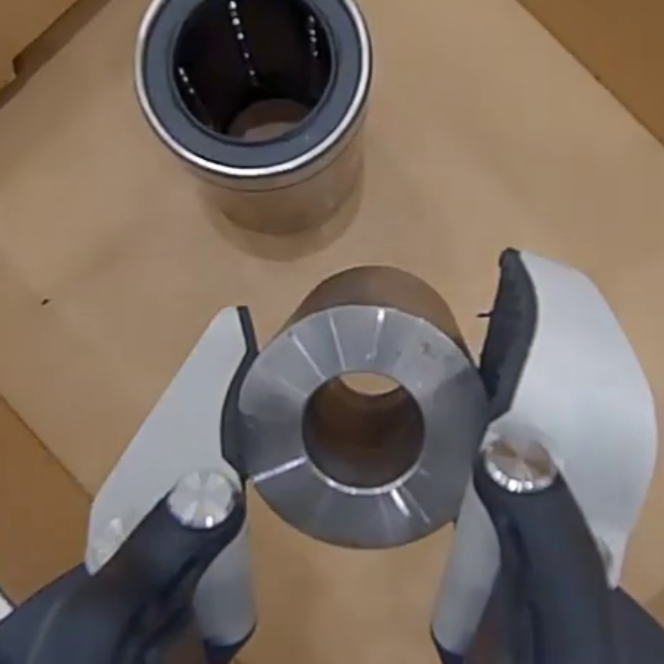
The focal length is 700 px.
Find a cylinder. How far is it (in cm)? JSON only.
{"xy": [251, 47], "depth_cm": 17.0}
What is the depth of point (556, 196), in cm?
20.8
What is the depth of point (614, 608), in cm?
7.3
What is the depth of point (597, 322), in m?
0.103
